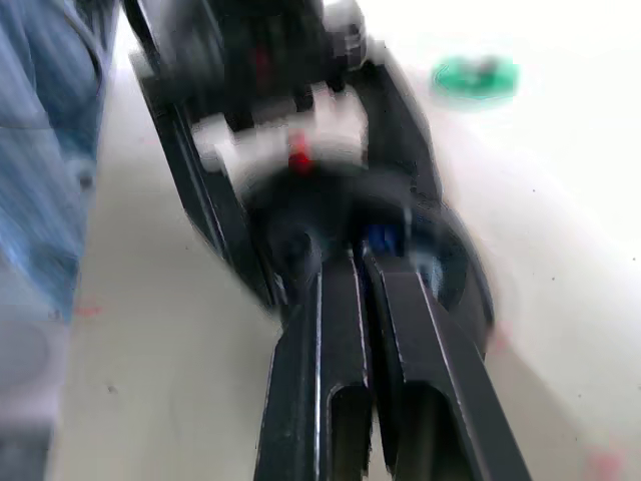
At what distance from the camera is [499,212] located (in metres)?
0.138

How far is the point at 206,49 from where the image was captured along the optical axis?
110mm

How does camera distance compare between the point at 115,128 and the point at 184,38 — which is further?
the point at 115,128

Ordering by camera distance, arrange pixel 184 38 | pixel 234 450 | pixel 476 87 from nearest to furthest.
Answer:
pixel 234 450 < pixel 184 38 < pixel 476 87

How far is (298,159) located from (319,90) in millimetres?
28

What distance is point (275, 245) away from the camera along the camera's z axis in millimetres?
109

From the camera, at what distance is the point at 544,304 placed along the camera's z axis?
11.1 cm

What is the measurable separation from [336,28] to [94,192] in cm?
12.7

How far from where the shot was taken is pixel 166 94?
0.373 ft

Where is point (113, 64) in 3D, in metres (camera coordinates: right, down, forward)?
(-0.156, -0.131, 0.294)

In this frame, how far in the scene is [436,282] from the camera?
0.319ft

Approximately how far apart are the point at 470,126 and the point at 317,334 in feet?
0.490

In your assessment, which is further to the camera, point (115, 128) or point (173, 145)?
point (115, 128)

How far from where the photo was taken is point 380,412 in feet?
0.203

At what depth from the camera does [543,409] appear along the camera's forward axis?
9.2 cm

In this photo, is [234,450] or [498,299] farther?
[498,299]

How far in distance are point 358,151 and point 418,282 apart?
0.338ft

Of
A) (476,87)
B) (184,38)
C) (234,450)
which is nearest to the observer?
(234,450)

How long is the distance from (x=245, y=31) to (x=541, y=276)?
0.366 ft

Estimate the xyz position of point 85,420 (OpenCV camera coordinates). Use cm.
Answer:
(-6.1, 4.7, 10.1)

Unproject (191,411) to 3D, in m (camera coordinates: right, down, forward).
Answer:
(-0.033, 0.044, 0.100)

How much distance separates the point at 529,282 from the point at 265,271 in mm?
78

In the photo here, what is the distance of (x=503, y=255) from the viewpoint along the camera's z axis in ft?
0.409
